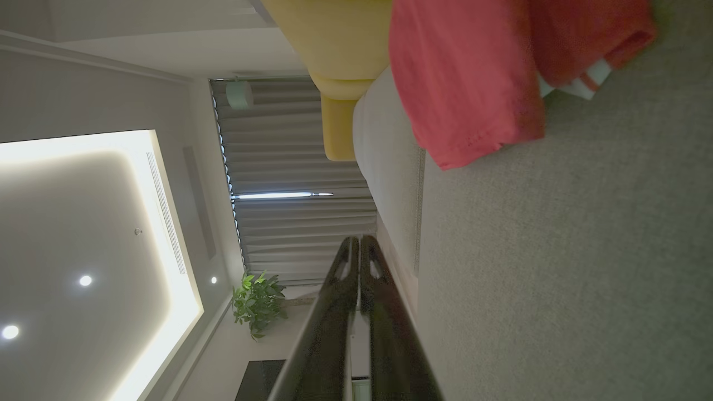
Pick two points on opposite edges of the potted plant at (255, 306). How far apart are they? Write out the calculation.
True span: about 57.3 cm
Endpoints: (232, 308), (280, 304)
Span in pixels = sqrt((280 - 232)^2 + (308 - 304)^2) = 48 px
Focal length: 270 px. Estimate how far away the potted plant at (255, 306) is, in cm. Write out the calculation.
Distance = focal length * true span / span in pixels = 270 * 57.3 / 48 = 322.3 cm
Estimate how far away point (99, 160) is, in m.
2.20
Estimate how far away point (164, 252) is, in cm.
297.4
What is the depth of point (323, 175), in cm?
369.9
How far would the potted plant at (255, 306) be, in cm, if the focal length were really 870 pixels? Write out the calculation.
Distance = focal length * true span / span in pixels = 870 * 57.3 / 48 = 1038.6 cm
